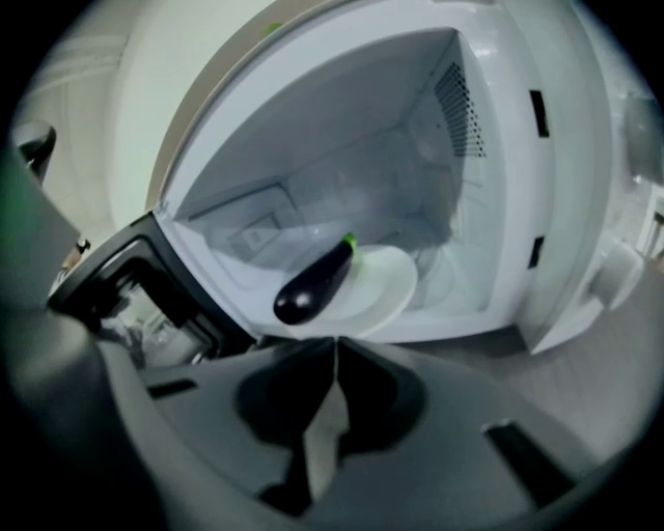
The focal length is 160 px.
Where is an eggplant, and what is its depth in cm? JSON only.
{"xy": [314, 286], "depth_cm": 14.4}
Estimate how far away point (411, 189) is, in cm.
26.3
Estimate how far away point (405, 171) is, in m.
0.251
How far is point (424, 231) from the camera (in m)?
0.215
